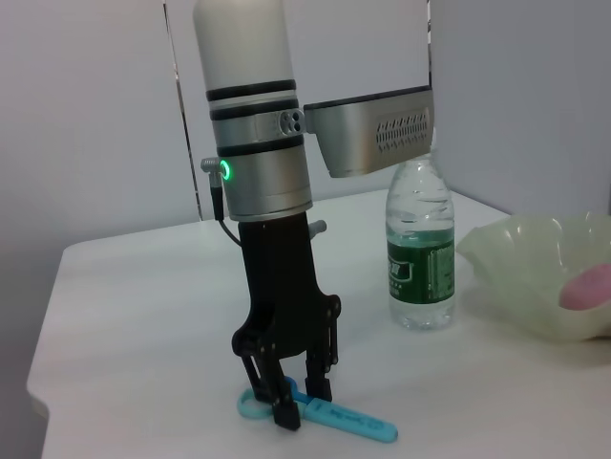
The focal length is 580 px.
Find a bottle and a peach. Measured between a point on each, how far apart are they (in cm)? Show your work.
Bottle: at (420, 247), depth ≈ 49.5 cm
Peach: at (587, 288), depth ≈ 48.5 cm
Gap across the image ≈ 14.0 cm
Depth gap = 49.5 - 48.5 = 1.0 cm
Total distance = sqrt(gap across the image^2 + depth gap^2) = sqrt(14.0^2 + 1.0^2) = 14.0 cm
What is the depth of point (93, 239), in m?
0.887
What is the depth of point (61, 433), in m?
0.430
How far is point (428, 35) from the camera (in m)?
0.941
